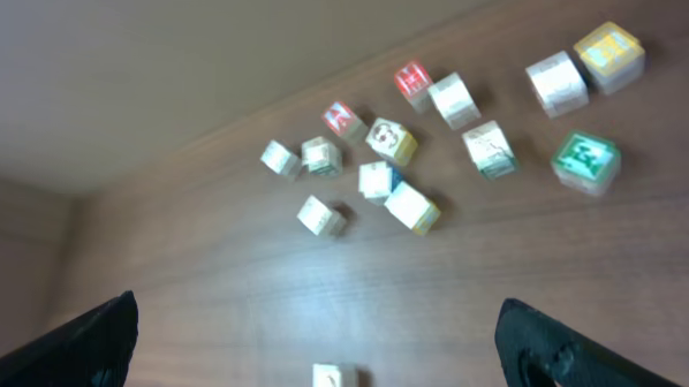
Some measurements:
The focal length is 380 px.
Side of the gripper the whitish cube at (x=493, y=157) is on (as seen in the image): right
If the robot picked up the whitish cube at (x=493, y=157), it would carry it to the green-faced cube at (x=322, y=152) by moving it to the left in the frame.
